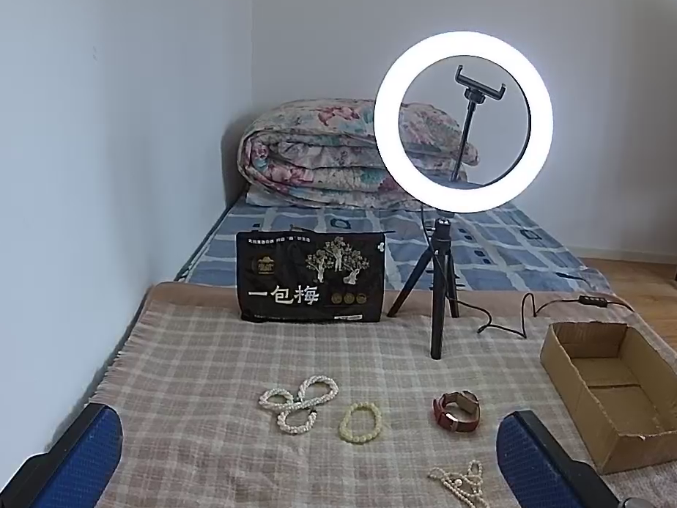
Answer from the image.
To move the cardboard box at column 635, row 416 farther from the middle of the picture, which way would it have to go, right or left?
=> Right
To keep a napkin apart from the watch, which side of the photo, left or right, should it be placed on?
=> Left
Which way should the cardboard box at column 635, row 416 slide to get closer to the centre of the photo, left or right?
=> Left
